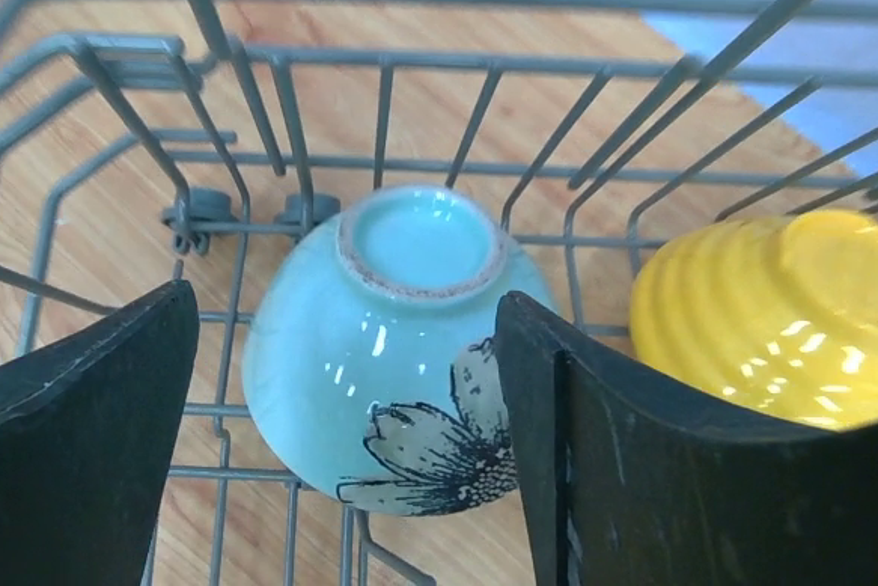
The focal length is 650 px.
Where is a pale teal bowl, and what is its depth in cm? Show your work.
Position in the image: (426, 454)
Endpoints: (362, 507), (426, 185)
Size in the image = sqrt((426 - 362)^2 + (507 - 185)^2) = 328 px
Actual size ≈ 9.1 cm
Distance from the camera = focal length * actual size / size in the image = 650 * 9.1 / 328 = 18.0 cm
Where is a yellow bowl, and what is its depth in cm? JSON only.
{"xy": [800, 314], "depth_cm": 19.6}
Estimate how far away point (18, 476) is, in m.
0.076
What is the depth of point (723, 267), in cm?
21.6
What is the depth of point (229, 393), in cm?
30.0
